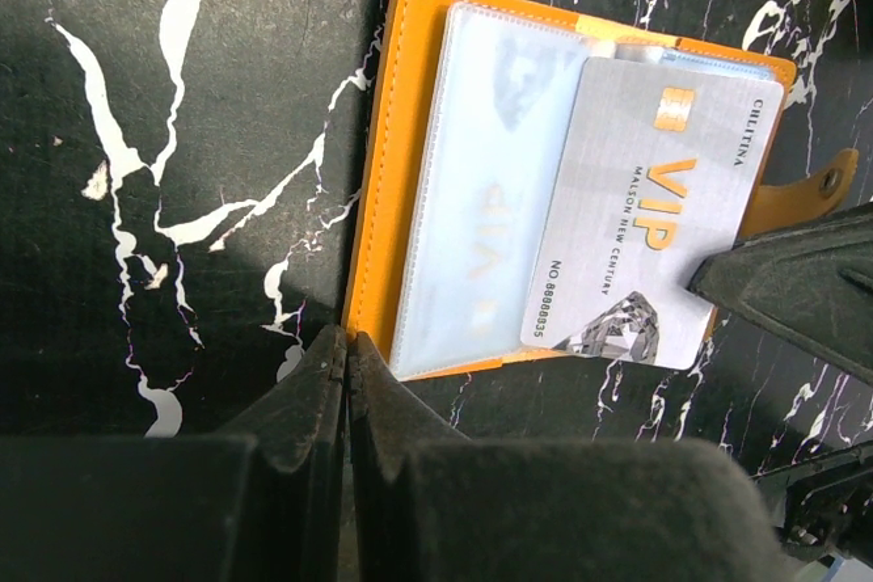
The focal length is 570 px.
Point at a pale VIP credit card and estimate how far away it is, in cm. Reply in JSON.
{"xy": [671, 129], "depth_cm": 15.7}
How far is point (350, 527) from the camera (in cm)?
17.6
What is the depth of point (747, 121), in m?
0.156
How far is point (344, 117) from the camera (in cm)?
13.2
